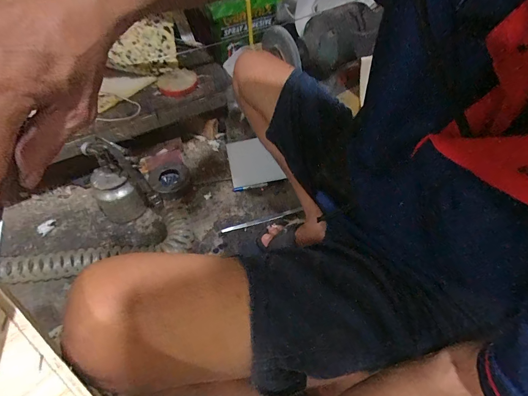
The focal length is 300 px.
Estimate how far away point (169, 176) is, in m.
0.80
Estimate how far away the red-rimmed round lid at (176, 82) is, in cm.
79.4
